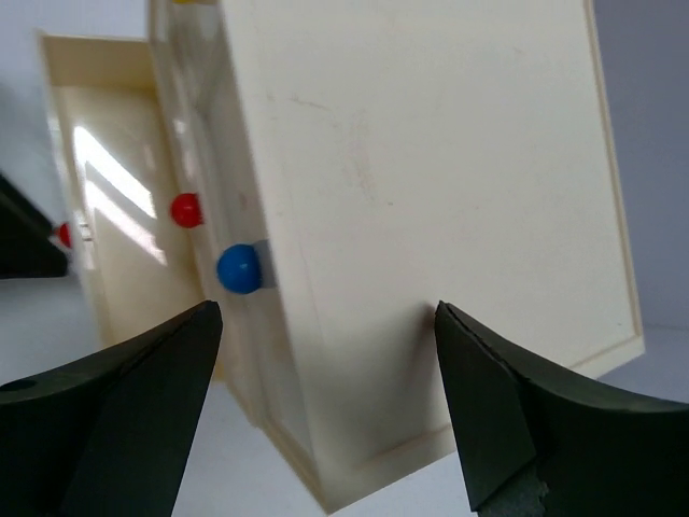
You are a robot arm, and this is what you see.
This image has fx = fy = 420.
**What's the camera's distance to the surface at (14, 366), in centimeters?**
28.7 cm

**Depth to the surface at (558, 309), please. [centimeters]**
17.7 cm

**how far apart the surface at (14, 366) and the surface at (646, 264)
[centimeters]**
60.4 cm

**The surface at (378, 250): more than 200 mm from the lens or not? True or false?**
false

